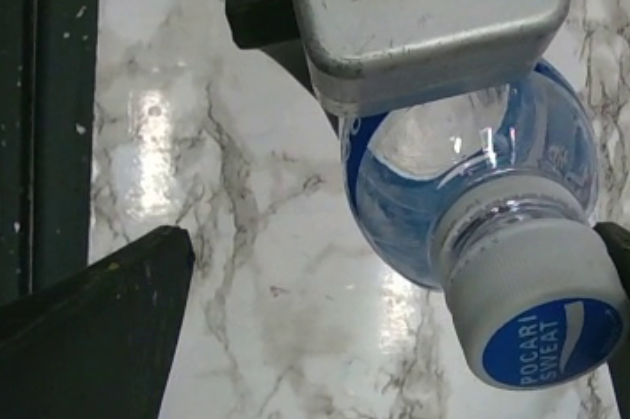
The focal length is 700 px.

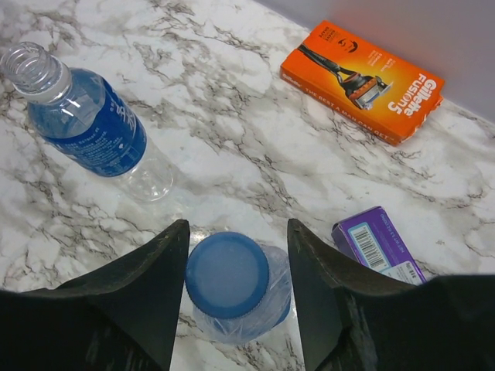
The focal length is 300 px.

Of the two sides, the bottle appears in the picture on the left.
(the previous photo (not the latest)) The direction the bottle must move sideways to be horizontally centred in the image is left.
